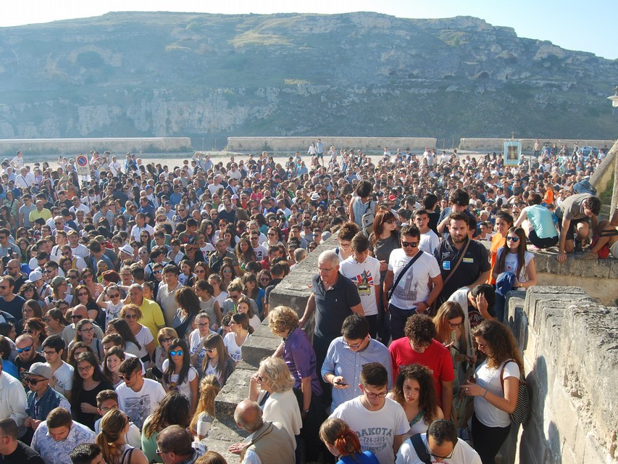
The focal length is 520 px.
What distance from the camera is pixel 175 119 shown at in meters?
57.6

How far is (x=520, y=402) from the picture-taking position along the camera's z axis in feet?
12.0

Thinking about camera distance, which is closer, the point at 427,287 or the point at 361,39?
the point at 427,287

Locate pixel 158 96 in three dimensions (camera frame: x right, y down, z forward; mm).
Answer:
(-16928, -15251, 58352)

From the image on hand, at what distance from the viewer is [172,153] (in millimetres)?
31247

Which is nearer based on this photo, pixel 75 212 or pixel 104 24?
pixel 75 212

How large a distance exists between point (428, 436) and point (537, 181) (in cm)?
1500

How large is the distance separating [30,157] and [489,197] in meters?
24.8

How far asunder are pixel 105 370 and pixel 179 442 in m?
1.84

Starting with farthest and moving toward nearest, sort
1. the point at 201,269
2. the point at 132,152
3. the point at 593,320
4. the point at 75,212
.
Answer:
the point at 132,152, the point at 75,212, the point at 201,269, the point at 593,320

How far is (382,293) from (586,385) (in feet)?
8.34

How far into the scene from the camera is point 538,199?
7.76 metres

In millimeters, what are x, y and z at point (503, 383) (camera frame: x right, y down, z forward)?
(1312, 1018, 3570)

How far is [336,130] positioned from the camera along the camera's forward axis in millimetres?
53477

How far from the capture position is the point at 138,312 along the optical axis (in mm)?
5927

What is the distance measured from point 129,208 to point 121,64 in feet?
212

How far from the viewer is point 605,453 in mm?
2528

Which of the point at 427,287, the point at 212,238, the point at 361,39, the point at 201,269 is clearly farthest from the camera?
the point at 361,39

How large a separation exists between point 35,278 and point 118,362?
12.7 feet

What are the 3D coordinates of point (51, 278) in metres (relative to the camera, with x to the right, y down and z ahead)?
(-3.93, 0.70, 7.87)

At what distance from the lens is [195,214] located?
442 inches

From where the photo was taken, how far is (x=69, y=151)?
29.6 metres

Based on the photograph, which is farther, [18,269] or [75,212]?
[75,212]
